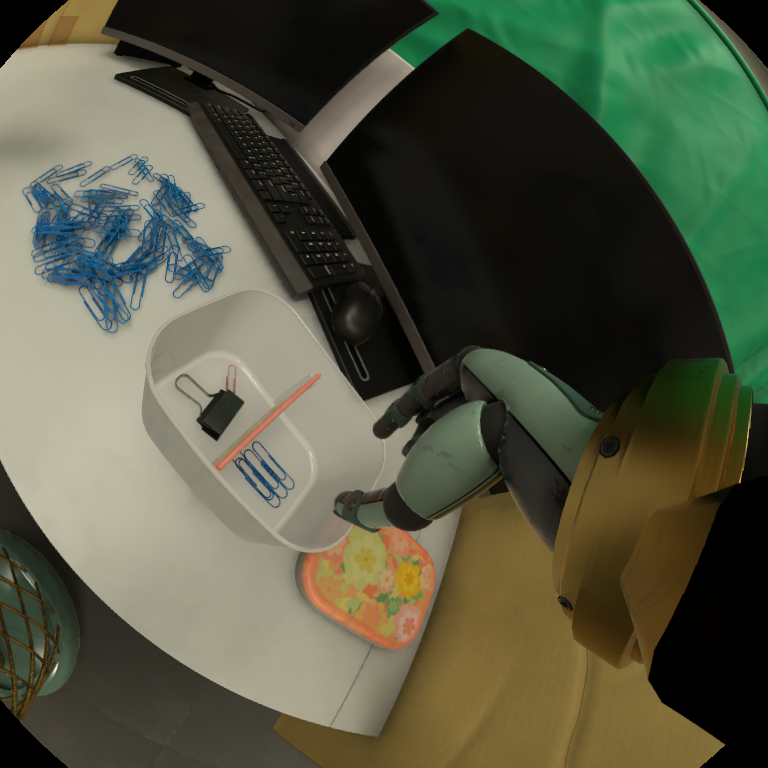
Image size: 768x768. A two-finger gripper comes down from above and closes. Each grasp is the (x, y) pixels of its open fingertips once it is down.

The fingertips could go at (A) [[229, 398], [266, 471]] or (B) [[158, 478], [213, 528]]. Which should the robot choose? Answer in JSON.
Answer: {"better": "A", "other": "slips"}

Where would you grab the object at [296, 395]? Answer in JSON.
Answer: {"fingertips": [[233, 414], [251, 470]]}

